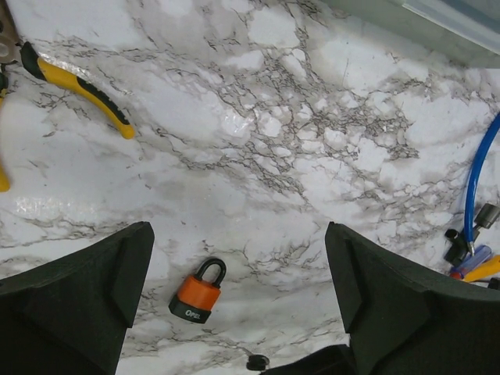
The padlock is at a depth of 0.331 m.
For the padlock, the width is 0.044 m.
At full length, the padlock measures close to 0.072 m.
